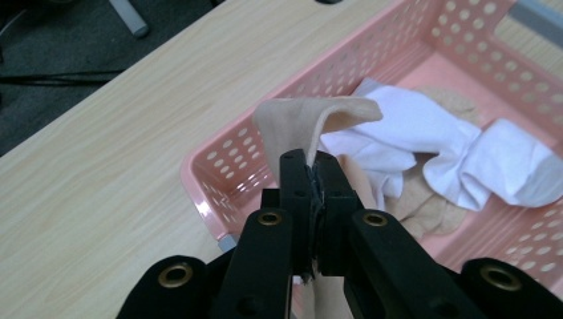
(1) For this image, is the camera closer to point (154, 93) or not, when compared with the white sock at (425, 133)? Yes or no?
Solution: no
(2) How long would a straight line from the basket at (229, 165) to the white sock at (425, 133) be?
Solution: Close to 17.5 centimetres.
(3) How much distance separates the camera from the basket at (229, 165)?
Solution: The depth is 25.1 centimetres.
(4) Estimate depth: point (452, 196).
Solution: I'd say 24.0 centimetres.
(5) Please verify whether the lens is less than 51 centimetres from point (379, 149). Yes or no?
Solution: yes
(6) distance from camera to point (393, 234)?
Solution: The depth is 6.8 centimetres.
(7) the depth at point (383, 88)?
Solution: Its depth is about 28.6 centimetres.
